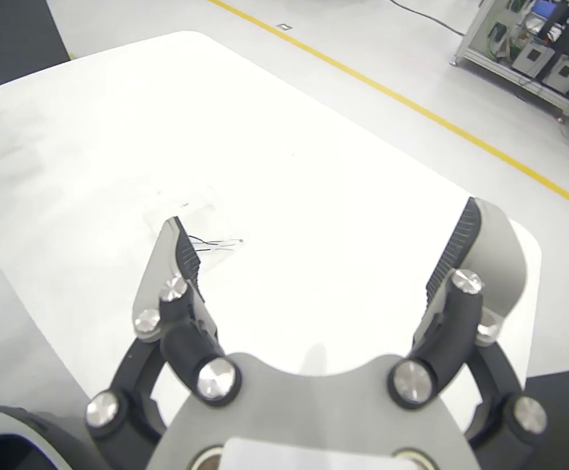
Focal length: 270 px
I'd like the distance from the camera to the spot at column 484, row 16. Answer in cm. 195.6 cm.
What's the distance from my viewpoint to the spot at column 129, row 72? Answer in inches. 22.0 in.
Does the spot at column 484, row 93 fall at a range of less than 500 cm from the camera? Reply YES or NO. YES.
